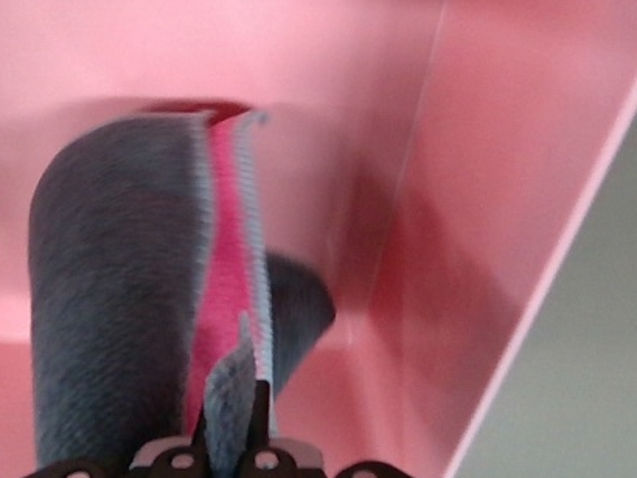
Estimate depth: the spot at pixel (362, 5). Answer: 20.5 centimeters
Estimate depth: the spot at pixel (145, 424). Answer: 13.6 centimeters
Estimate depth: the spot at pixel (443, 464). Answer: 20.9 centimeters
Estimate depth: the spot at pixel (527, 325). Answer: 16.1 centimeters
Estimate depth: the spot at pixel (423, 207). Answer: 23.1 centimeters
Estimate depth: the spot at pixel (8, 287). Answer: 27.1 centimeters
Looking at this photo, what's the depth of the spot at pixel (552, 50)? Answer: 14.7 centimeters
